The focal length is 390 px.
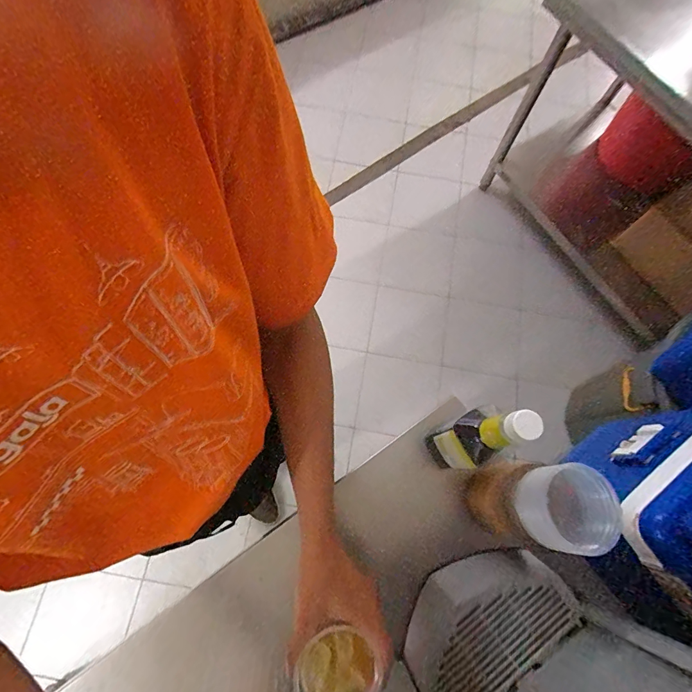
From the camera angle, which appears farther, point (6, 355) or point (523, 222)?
point (523, 222)

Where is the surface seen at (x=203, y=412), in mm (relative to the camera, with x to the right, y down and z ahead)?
(-112, 52, 302)

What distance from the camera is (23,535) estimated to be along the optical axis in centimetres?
25.2

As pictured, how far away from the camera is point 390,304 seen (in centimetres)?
160.6

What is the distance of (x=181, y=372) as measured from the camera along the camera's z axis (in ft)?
0.883

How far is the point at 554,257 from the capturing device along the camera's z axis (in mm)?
1534

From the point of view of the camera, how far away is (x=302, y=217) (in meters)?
0.310

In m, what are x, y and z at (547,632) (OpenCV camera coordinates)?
(0.252, 0.359, 0.483)

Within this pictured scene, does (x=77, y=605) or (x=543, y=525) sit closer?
(x=543, y=525)

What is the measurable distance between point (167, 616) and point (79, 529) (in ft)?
1.192

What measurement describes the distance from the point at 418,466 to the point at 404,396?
0.902m

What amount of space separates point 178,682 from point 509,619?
1.467ft

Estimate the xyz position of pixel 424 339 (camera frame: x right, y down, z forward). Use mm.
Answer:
(322, -25, 1578)

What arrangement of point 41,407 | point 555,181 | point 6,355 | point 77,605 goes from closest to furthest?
point 6,355, point 41,407, point 77,605, point 555,181

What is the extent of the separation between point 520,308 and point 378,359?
0.620 metres

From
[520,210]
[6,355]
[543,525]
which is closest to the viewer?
[6,355]

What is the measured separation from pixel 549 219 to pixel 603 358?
55.1 centimetres

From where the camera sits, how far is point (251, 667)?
53.5 centimetres

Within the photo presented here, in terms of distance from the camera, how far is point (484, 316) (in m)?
1.592

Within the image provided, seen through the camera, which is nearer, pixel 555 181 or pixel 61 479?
pixel 61 479

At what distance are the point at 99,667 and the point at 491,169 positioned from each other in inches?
76.41

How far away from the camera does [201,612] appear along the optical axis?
22.27 inches

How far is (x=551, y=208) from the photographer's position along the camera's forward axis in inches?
56.35
